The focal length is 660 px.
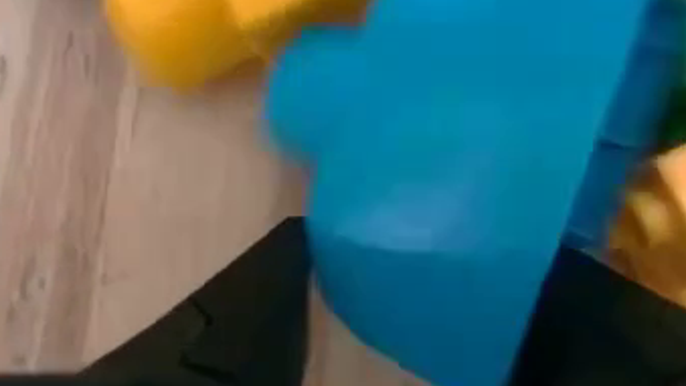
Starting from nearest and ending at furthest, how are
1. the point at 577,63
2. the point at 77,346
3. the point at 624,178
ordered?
the point at 577,63 < the point at 624,178 < the point at 77,346

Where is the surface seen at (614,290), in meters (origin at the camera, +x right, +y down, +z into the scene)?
(0.032, 0.011, 0.078)

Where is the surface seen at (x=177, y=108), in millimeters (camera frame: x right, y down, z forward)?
(-34, -18, 133)

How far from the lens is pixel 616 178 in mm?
97

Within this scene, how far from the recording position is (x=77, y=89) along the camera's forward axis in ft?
0.443

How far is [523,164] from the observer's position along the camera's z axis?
0.076 metres

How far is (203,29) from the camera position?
0.359 ft

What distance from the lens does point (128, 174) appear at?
13.3 cm

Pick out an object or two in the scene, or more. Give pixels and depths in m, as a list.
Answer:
- blue brick (474,168): 0.077 m

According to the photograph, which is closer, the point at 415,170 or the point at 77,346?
the point at 415,170

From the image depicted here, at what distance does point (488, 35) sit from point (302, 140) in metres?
0.033

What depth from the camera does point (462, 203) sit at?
78 millimetres

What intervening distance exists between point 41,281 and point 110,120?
0.035m

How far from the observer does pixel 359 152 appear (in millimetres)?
84

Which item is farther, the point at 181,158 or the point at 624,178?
the point at 181,158

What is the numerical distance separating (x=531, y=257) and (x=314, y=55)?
4.3 centimetres

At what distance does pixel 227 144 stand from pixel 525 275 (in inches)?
2.91

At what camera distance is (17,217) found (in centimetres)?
13.3
